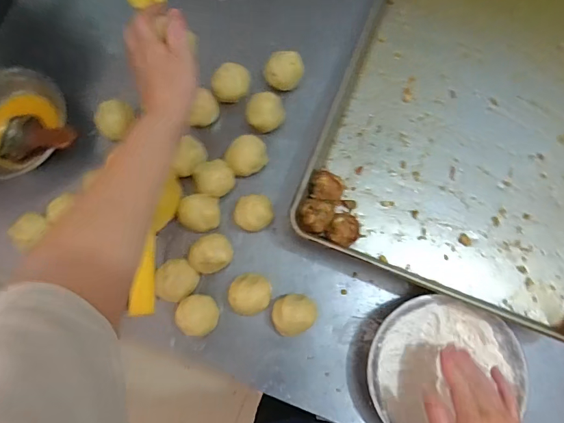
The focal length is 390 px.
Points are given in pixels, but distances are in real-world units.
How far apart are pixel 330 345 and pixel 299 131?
31.8 cm

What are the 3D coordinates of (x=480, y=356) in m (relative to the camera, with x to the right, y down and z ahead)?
(0.258, 0.189, 0.508)

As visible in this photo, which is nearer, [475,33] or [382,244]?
[382,244]

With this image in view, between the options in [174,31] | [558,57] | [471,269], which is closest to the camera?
[174,31]

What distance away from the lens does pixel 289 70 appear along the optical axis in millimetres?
569

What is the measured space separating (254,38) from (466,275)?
47.2 cm

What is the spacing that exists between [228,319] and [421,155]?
0.364 meters

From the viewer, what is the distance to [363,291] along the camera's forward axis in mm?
551

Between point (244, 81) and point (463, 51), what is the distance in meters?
0.340

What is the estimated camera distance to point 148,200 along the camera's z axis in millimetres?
377

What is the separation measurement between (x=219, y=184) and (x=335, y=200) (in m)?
0.163

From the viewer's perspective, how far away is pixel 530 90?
1.952ft

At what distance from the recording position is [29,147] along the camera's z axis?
1.778 ft

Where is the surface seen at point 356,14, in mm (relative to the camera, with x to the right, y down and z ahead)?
(114, -301, 599)

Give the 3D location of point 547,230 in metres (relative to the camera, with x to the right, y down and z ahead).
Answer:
(0.367, 0.026, 0.541)

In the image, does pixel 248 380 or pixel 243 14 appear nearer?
pixel 248 380

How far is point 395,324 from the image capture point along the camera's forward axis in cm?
50.4

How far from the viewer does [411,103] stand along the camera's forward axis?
58.3 cm

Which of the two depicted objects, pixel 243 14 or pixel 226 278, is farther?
pixel 243 14

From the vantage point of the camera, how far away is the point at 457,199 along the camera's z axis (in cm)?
54.8

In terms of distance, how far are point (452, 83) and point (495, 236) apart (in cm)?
23.6

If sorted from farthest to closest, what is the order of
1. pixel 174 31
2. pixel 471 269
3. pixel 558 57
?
pixel 558 57, pixel 471 269, pixel 174 31

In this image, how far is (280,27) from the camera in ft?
2.037
